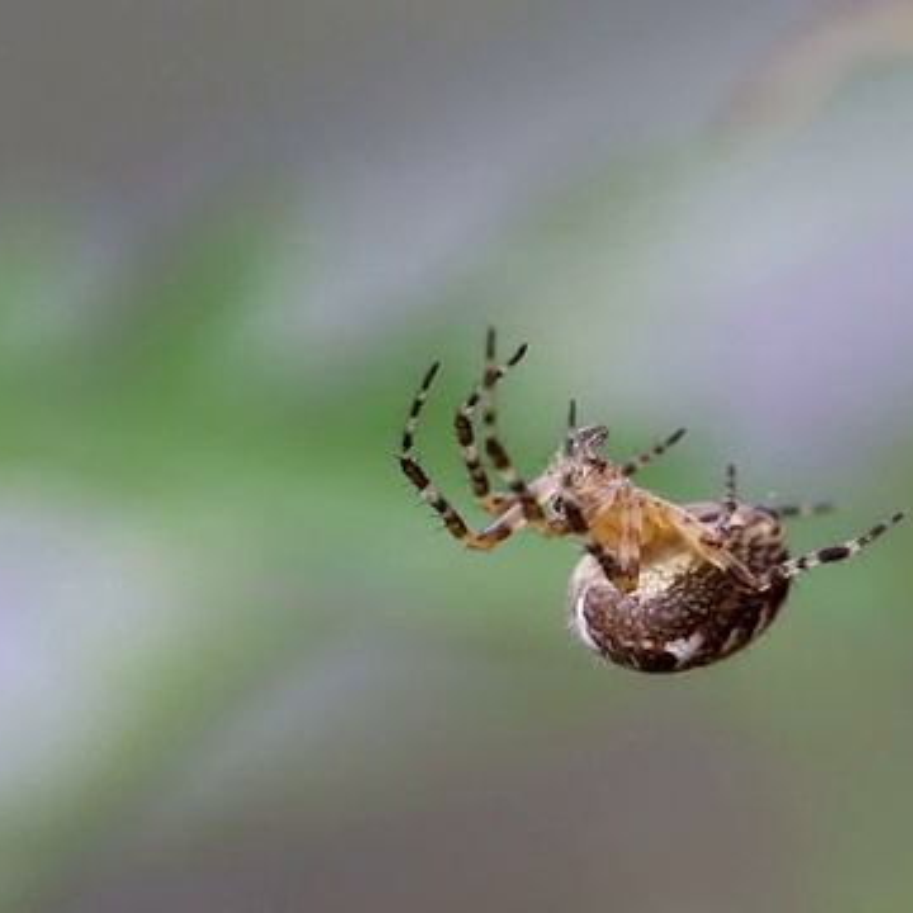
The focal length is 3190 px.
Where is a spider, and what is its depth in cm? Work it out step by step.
Location: (627, 536)
Endpoints: (404, 424), (774, 612)
Apparent span = sqrt((774 - 404)^2 + (612 - 424)^2) = 415 px
True span ≈ 1.9 cm
Depth = focal length * true span / apparent span = 3190 * 1.9 / 415 = 14.6 cm
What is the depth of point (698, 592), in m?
0.146
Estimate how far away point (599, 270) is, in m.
0.172
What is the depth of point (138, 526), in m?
0.151
